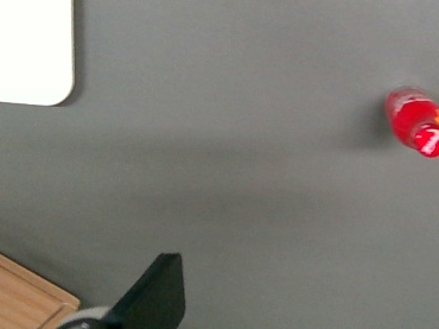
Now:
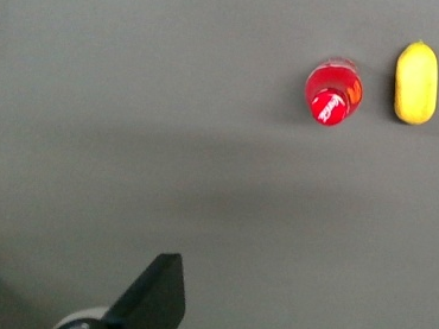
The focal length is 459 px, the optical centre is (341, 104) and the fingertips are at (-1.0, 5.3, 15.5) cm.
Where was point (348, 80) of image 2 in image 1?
[434, 113]
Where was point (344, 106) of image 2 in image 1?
out of view
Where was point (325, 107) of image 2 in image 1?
[428, 141]
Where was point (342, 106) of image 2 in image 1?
out of view
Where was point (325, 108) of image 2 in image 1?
[428, 142]
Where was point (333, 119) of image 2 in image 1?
[436, 151]
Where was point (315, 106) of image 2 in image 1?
[417, 140]
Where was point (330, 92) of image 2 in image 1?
[430, 127]
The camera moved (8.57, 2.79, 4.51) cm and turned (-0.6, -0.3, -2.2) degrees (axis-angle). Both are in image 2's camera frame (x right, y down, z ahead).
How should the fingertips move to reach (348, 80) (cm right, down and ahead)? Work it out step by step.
Same point in image 1: (434, 113)
Lens distortion: small
Without the rotation = (434, 113) rotated by (0.6, 0.3, 2.2) degrees = (436, 112)
Parallax in x = 436 - 348 = 88 px
Pixels from centre = 436 - 341 = 95 px
Depth = (focal length * move right - pixels from centre * move ahead) / parallax = (459 * 8.57 - 95 * 4.51) / 88 = (3933.63 - 428.45) / 88 = 3505.18 / 88 = 39.8 cm
Right of the camera = (x - centre x) * depth / focal length = (348 - 341) * 39.8 / 459 = 0.6 cm
Down from the camera = (y - centre y) * depth / focal length = (80 - 104) * 39.8 / 459 = -2.1 cm
Offset = (right, down, depth) - fingertips = (0.6, -2.1, 39.8) - (-1.0, 5.3, 15.5) = (1.6, -7.4, 24.3) cm
Would closing now pinch that exact spot? no
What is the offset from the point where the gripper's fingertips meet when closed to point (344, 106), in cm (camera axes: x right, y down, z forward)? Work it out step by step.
Same point in image 1: out of view, so can't triangulate
Depth ≈ 33.9 cm
Right of the camera = (x - centre x) * depth / focal length = (344 - 341) * 33.9 / 459 = 0.2 cm
Down from the camera = (y - centre y) * depth / focal length = (106 - 104) * 33.9 / 459 = 0.1 cm
Offset = (right, down, depth) - fingertips = (0.2, 0.1, 33.9) - (-1.0, 5.3, 15.5) = (1.2, -5.2, 18.4) cm
Would closing now pinch that exact spot? no
